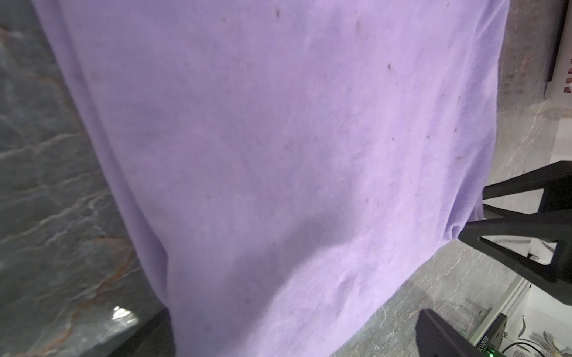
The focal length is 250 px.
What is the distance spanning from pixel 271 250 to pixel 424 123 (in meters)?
0.104

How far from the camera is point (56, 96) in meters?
0.067

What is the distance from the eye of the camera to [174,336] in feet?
0.324

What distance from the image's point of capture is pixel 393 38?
10.5cm

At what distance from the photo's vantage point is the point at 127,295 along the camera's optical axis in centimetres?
8.6

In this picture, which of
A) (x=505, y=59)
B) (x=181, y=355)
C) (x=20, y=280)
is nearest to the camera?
(x=20, y=280)

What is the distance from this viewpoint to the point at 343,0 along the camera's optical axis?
3.48 inches

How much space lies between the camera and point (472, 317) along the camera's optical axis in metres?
0.350

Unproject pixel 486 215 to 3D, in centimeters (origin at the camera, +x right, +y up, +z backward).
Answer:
(16.6, -2.9, -19.9)

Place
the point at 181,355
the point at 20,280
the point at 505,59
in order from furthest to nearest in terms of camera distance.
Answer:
the point at 505,59 > the point at 181,355 > the point at 20,280

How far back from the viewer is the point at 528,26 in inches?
9.53

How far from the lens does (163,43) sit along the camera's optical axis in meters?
0.069

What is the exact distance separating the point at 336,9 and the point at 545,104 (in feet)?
1.413

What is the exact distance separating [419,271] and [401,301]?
30mm

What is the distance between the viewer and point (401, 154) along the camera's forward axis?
13.0cm

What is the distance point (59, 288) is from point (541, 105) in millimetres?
502

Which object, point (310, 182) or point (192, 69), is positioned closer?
point (192, 69)

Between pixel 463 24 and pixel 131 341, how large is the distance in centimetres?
20.4

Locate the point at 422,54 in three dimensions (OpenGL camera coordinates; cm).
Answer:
(6.7, 5.6, -11.9)

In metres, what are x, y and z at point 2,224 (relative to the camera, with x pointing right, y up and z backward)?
(-0.073, -0.011, -0.066)

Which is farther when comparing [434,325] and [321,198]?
[321,198]

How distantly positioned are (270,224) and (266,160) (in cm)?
2.5
